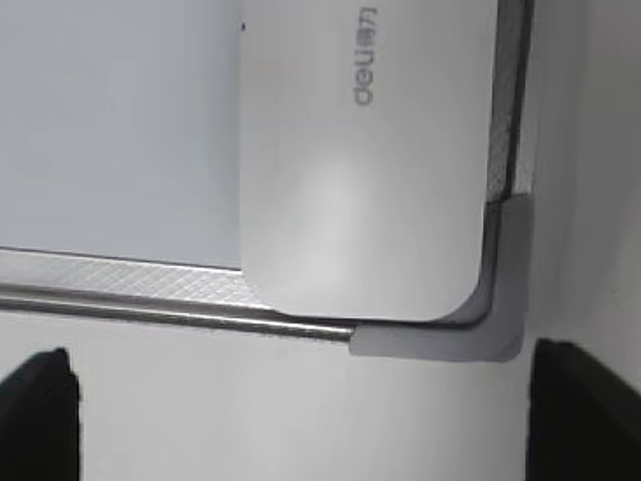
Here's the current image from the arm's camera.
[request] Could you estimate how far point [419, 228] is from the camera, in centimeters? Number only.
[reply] 21.9
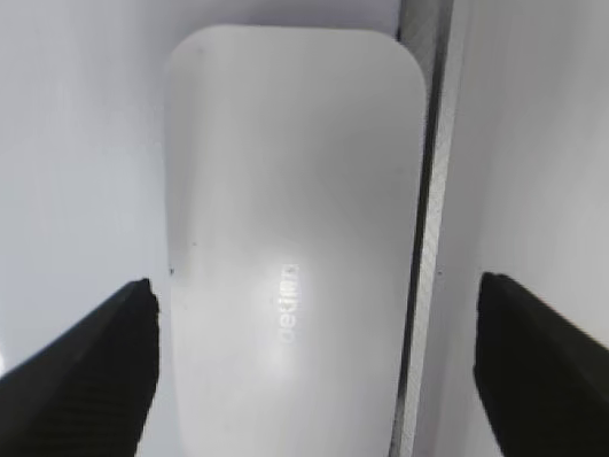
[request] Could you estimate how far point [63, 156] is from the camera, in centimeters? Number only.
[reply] 17.8
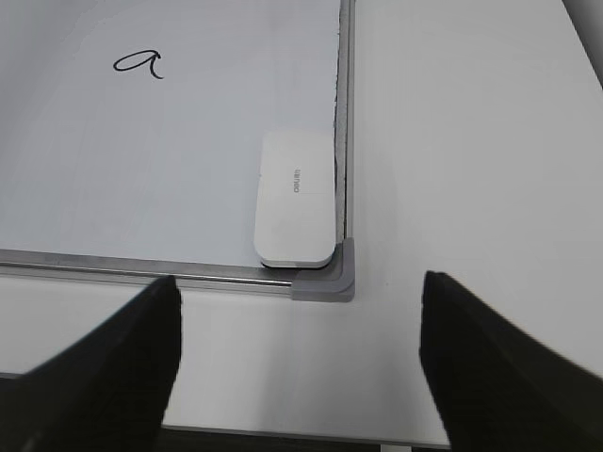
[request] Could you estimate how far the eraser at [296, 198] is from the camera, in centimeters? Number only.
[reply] 35.8
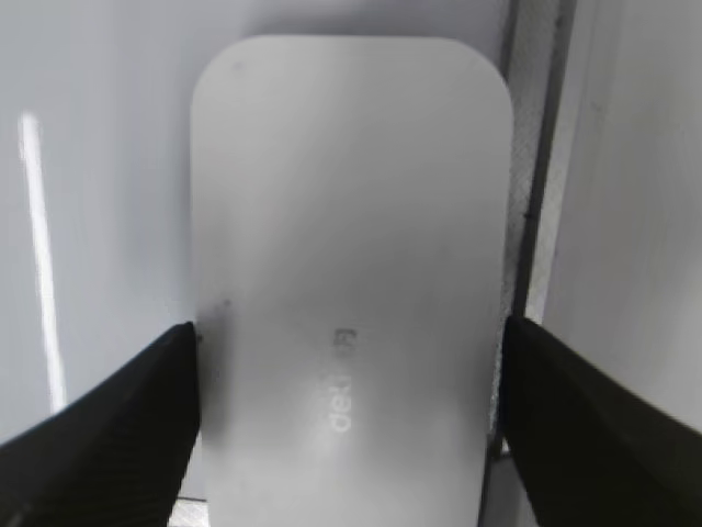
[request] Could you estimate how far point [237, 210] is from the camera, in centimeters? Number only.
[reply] 10.9
